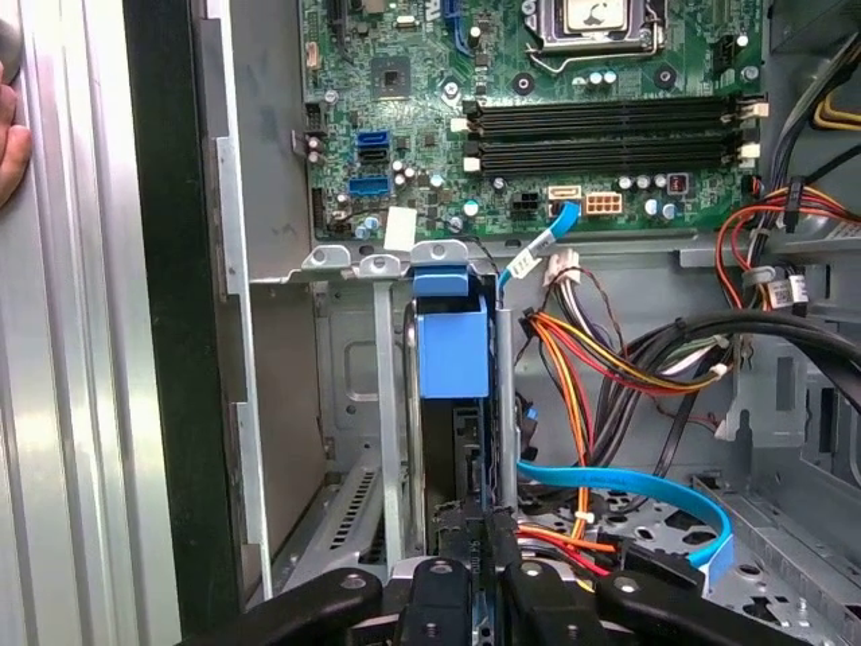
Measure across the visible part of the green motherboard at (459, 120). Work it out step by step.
True span ≈ 20.3 cm
Edge pixels: (308, 120), (684, 120)
Apparent span = 684 - 308 = 376 px
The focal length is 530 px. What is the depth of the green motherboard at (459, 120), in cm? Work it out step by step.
Distance from the camera = focal length × true span / apparent span = 530 × 20.3 / 376 = 28.6 cm
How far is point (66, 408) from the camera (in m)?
0.34
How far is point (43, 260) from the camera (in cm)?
33.2
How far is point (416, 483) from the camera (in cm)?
17.4
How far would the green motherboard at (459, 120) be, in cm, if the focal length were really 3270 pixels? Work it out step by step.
Distance from the camera = focal length × true span / apparent span = 3270 × 20.3 / 376 = 176.5 cm
